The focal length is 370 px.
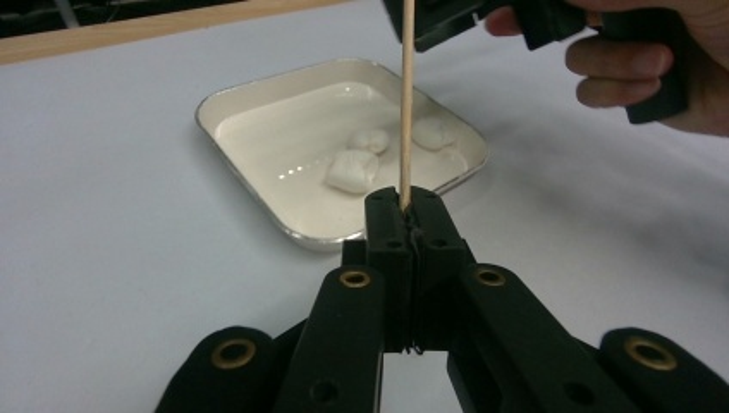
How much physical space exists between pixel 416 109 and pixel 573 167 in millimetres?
121

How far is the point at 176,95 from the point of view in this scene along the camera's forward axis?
27.7 centimetres

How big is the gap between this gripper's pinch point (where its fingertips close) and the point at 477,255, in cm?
10.8

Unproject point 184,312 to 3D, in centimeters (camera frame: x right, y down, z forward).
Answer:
(-8.1, 4.8, 16.8)

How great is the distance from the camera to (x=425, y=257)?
0.08 meters

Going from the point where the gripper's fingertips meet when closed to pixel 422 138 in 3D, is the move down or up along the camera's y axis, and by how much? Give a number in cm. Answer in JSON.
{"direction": "up", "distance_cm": 5.4}

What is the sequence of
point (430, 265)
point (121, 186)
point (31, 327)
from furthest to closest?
point (121, 186), point (31, 327), point (430, 265)

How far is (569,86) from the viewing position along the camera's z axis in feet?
1.15

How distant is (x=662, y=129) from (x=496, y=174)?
181 millimetres

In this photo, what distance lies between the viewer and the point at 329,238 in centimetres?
20.1

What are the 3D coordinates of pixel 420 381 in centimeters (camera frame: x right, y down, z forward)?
(2.4, 7.4, 15.8)

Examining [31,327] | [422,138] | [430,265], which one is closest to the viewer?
[430,265]

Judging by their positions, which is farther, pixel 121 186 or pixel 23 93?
pixel 23 93

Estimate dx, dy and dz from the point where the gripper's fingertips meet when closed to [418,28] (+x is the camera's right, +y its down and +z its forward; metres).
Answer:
(0.014, -0.086, 0.051)

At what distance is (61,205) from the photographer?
20.0 centimetres

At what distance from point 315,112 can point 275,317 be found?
0.16m

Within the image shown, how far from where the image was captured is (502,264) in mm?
204

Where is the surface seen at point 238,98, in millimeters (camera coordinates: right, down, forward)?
(-89, -76, 261)

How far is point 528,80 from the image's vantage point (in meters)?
0.35

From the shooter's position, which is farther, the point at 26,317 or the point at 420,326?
the point at 26,317

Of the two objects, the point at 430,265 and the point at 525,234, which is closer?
the point at 430,265

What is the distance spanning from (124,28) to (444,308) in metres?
0.45

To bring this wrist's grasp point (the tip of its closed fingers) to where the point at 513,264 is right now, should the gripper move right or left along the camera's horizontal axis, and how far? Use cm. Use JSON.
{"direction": "right", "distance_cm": 7.2}

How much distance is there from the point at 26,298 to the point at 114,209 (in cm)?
5.6

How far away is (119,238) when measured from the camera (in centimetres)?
19.0

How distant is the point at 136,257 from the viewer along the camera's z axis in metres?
0.18

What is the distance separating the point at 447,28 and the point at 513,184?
109 mm
